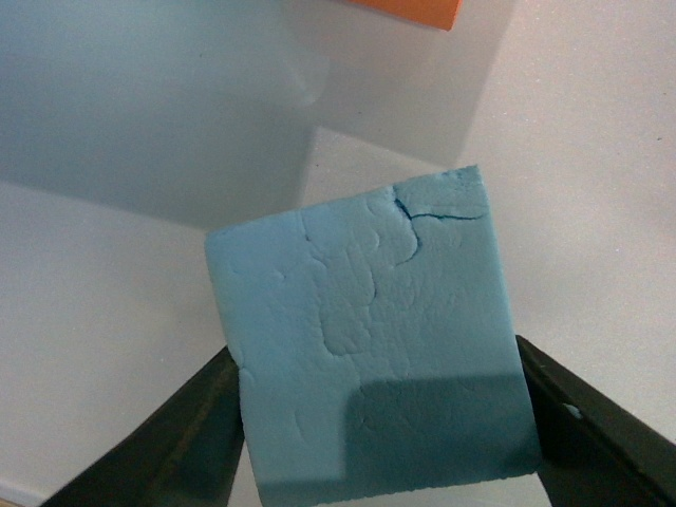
camera-to-creased sky-blue foam cube at pixel column 370, row 317 distance: 88 mm.
distance from camera to point column 453, row 82: 147 mm.
direct distance the creased sky-blue foam cube at pixel column 370, row 317–point column 143, row 230: 113 mm.
